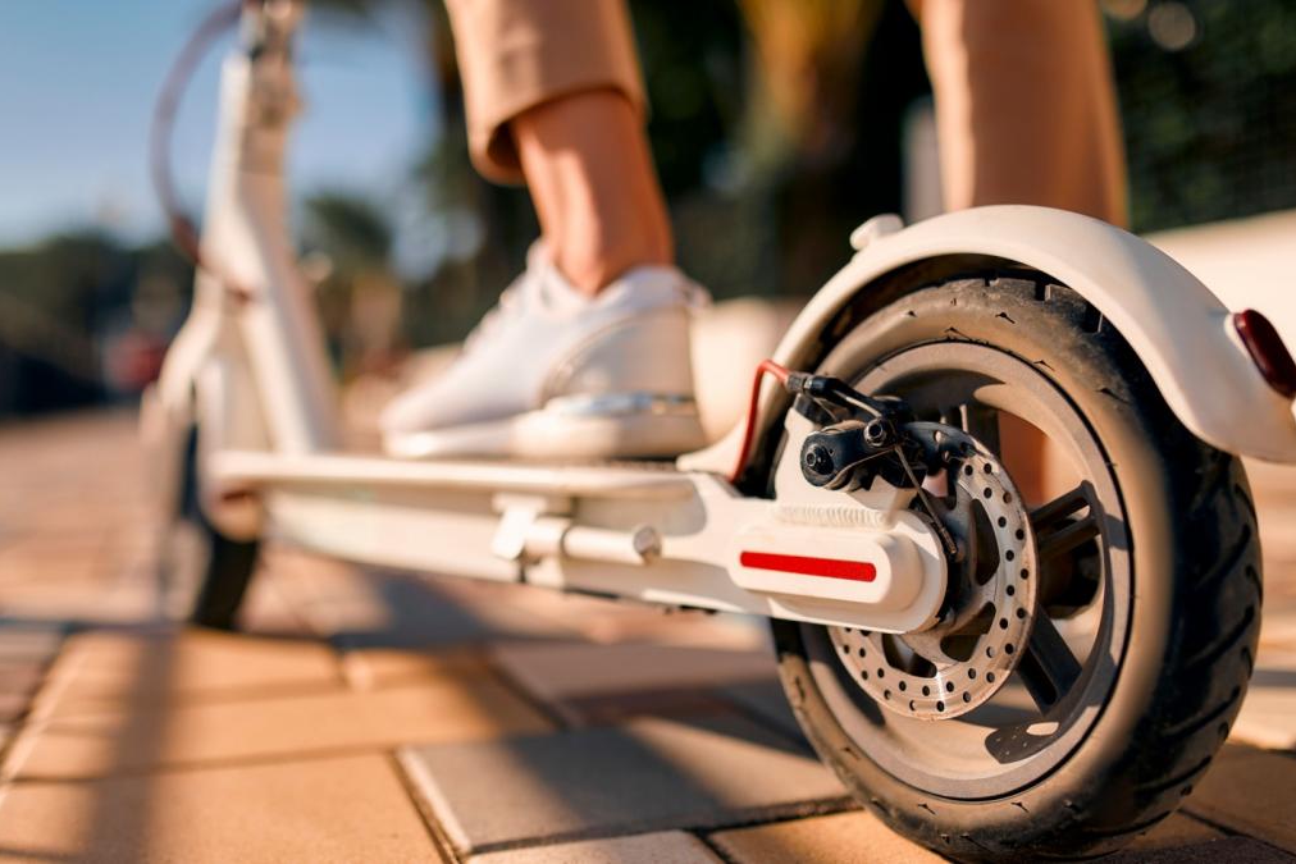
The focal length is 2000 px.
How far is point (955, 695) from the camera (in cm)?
82.3
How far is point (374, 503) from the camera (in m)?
1.20
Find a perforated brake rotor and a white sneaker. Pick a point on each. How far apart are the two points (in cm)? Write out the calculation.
Perforated brake rotor: at (967, 609), depth ≈ 82.2 cm
White sneaker: at (564, 375), depth ≈ 105.6 cm
Difference across the image ≈ 20.4 cm
Depth difference = 105.6 − 82.2 = 23.4 cm
Total distance = √(difference across the image² + depth difference²) = √(20.4² + 23.4²) = 31.0 cm
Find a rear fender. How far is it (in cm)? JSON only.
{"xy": [1105, 283], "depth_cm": 78.1}
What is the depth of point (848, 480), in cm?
86.1
